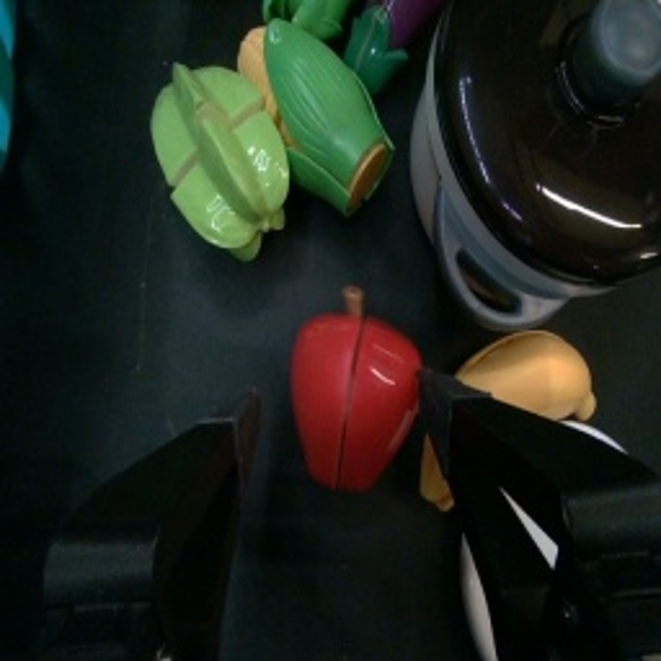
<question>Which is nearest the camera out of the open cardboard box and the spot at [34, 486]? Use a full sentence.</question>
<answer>I can't find the open cardboard box in this picture.</answer>
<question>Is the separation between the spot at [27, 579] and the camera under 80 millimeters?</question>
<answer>no</answer>
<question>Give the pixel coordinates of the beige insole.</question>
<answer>There isn't a beige insole in this view.</answer>
